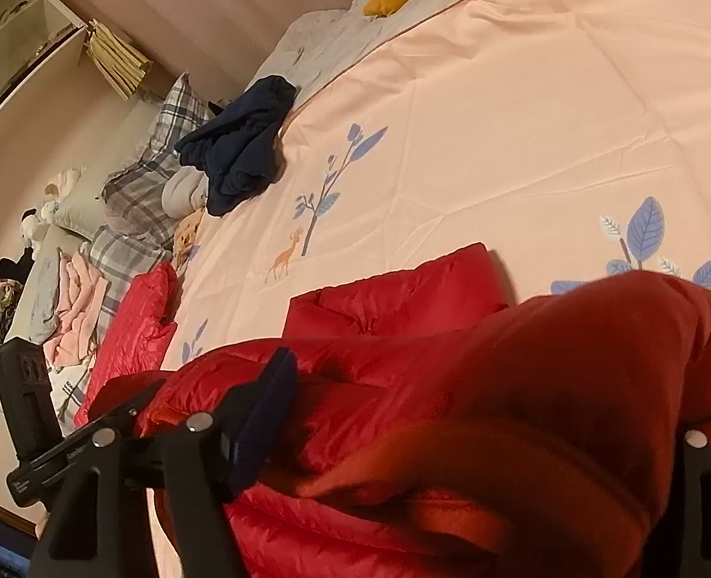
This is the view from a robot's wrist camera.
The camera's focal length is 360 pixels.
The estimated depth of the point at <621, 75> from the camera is two hundred one millimetres.
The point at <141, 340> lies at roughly six hundred sixty-five millimetres from the camera.
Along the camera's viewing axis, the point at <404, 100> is four hundred forty-nine millimetres out.
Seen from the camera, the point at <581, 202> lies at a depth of one hundred ninety-seven millimetres.
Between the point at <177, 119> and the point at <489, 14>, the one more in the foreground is the point at <489, 14>.
